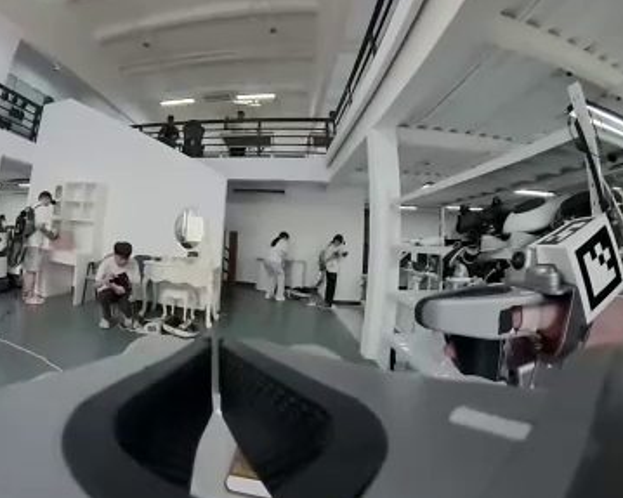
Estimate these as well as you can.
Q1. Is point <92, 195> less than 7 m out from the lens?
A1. Yes.

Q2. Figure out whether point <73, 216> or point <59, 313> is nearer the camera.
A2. Point <59, 313>.

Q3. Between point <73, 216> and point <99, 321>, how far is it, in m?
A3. ~1.94 m.

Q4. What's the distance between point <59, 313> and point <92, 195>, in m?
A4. ~1.92 m.

